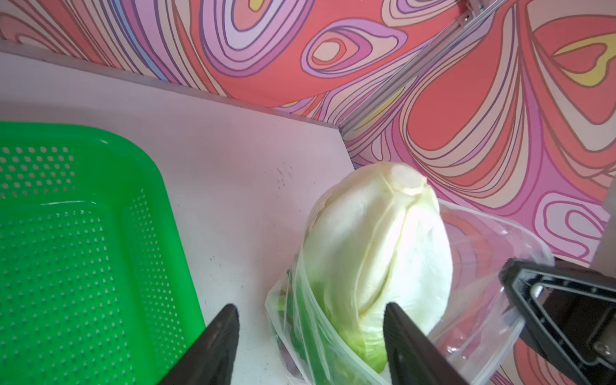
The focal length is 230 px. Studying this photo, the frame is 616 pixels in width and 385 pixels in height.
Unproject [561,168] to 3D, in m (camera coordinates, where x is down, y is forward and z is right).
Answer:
(-0.046, 0.458, 0.507)

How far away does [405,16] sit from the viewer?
0.52 meters

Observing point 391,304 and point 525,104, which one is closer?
point 391,304

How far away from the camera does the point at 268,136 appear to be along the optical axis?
1.823 feet

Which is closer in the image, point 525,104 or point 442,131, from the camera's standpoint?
point 525,104

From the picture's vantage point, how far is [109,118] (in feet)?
1.16

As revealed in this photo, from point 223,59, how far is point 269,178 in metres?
0.24

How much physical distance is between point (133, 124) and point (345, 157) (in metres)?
0.54

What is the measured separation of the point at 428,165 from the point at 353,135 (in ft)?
0.91

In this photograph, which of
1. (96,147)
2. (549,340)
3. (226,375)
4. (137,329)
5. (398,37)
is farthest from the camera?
(398,37)

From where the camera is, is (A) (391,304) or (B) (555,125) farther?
(B) (555,125)

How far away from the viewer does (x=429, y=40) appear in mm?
599

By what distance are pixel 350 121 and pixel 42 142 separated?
728 millimetres

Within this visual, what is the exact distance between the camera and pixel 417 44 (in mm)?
601

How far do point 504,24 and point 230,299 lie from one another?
77.6cm

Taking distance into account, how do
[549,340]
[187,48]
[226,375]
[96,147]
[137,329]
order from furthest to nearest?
1. [187,48]
2. [137,329]
3. [96,147]
4. [549,340]
5. [226,375]

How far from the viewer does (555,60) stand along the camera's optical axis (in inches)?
18.01

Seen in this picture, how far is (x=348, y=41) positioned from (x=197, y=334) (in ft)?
1.91

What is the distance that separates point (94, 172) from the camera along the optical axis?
0.27 metres

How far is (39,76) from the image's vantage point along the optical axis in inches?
12.63

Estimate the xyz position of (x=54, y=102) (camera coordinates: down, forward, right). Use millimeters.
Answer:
(-115, 318, -345)

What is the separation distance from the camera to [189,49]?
424 millimetres

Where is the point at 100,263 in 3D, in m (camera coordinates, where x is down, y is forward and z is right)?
(0.077, 0.280, -0.243)
